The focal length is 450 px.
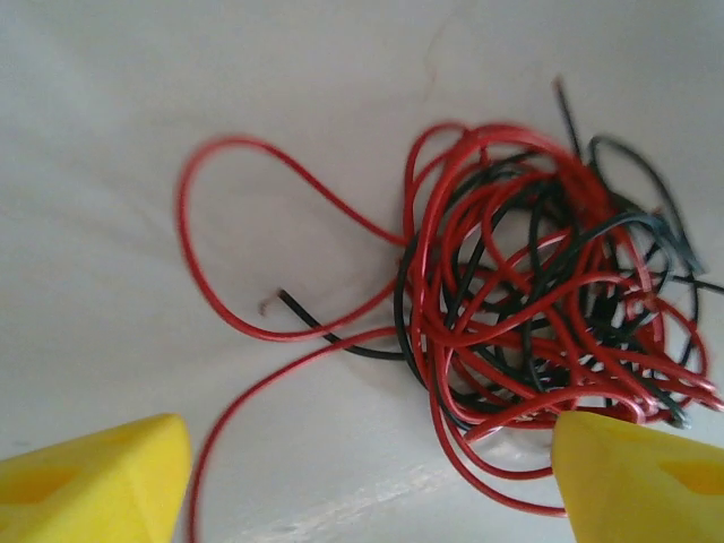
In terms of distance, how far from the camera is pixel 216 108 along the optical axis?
0.164 metres

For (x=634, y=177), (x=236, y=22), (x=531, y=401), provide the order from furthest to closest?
(x=634, y=177) > (x=236, y=22) > (x=531, y=401)

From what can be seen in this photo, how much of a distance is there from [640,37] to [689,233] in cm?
9.7

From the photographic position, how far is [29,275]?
0.485 ft

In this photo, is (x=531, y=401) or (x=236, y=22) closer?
(x=531, y=401)

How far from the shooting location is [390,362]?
0.176 meters

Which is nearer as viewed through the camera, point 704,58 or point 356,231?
point 356,231

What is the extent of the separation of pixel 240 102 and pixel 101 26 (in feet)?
0.175

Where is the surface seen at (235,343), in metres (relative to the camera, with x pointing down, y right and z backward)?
(0.026, -0.046, -0.162)

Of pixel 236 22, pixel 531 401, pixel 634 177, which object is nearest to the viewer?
pixel 531 401

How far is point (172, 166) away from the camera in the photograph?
6.29 inches

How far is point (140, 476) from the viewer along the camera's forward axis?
7.6 cm

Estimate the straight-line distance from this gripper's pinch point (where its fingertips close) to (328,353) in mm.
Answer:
78

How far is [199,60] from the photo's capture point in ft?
0.537

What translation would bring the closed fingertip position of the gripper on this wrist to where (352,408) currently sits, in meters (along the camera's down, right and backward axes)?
(0.018, -0.006, -0.078)

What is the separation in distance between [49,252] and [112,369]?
0.147 feet

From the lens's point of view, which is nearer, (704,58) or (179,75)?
(179,75)

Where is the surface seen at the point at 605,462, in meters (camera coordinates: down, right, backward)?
(0.032, 0.041, -0.075)

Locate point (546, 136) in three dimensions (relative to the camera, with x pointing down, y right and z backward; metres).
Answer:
(-0.060, 0.082, -0.197)

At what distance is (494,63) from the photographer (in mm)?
193

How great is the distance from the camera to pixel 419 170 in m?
0.182

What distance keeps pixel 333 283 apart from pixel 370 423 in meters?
0.056

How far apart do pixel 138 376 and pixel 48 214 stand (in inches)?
2.48

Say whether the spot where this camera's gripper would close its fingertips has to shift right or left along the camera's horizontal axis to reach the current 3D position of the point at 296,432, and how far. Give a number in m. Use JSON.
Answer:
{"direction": "left", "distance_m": 0.026}

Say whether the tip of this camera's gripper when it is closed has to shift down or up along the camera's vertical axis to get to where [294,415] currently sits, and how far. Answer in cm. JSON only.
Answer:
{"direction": "down", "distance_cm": 1.9}

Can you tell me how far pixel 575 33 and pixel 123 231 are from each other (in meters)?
0.211

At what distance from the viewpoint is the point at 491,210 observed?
172mm
